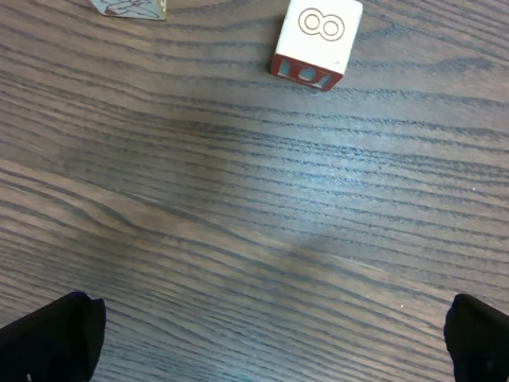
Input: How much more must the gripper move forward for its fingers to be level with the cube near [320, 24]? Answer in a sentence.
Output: The fingertips would draw even with the cube near [320, 24] after a forward move of 0.084 m.
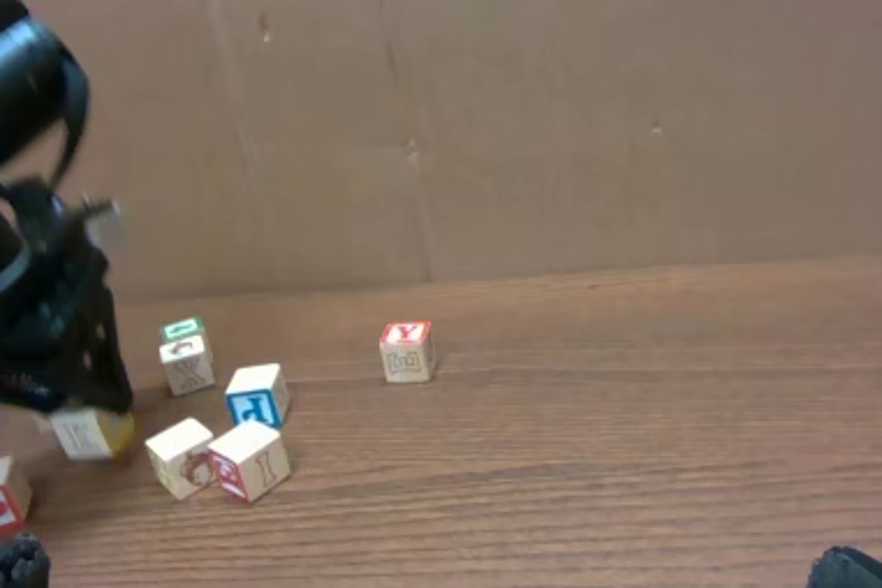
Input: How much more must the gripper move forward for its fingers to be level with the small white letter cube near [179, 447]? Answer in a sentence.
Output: The fingertips would draw even with the small white letter cube near [179, 447] after a forward move of 0.280 m.
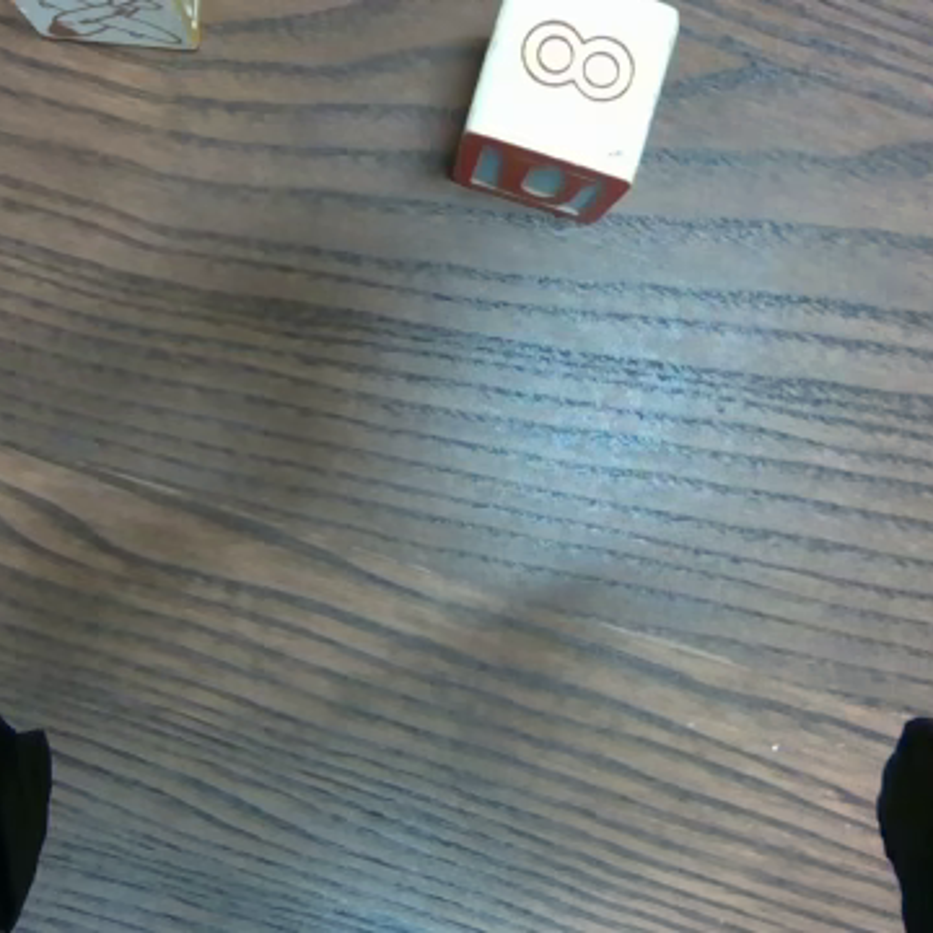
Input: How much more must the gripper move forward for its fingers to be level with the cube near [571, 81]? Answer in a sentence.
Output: The fingertips would draw even with the cube near [571, 81] after a forward move of 0.082 m.
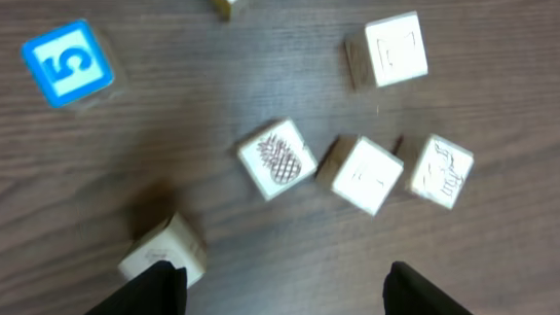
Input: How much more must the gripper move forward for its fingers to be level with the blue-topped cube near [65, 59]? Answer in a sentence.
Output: The fingertips would draw even with the blue-topped cube near [65, 59] after a forward move of 0.080 m.
